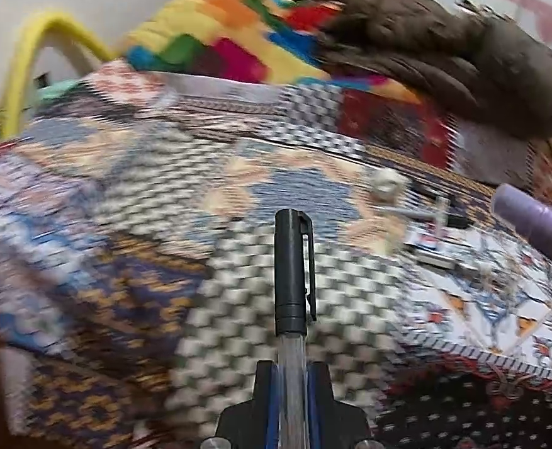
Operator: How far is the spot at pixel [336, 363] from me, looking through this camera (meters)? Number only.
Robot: 0.339
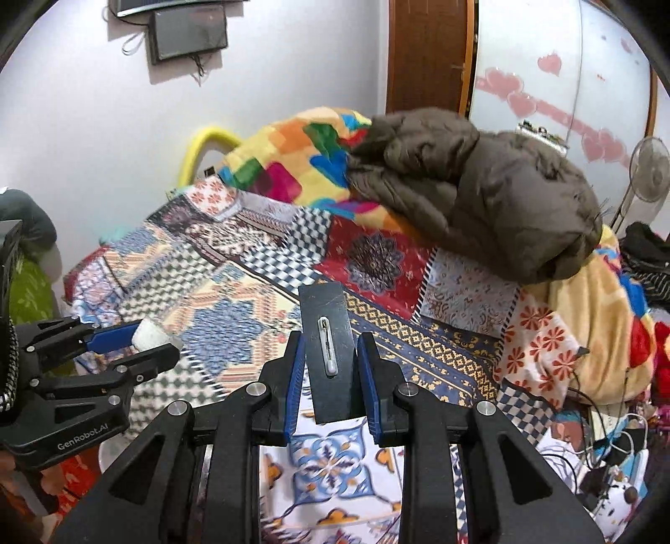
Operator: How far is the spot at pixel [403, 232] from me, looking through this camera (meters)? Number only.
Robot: 0.425
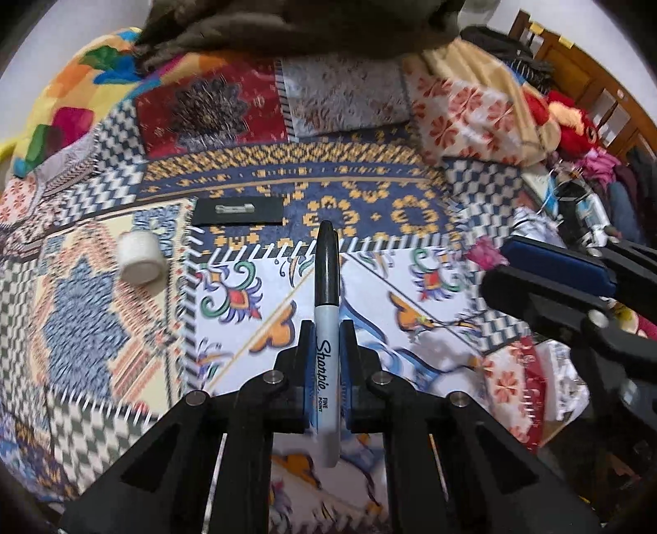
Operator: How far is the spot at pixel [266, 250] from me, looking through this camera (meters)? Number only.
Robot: 0.176
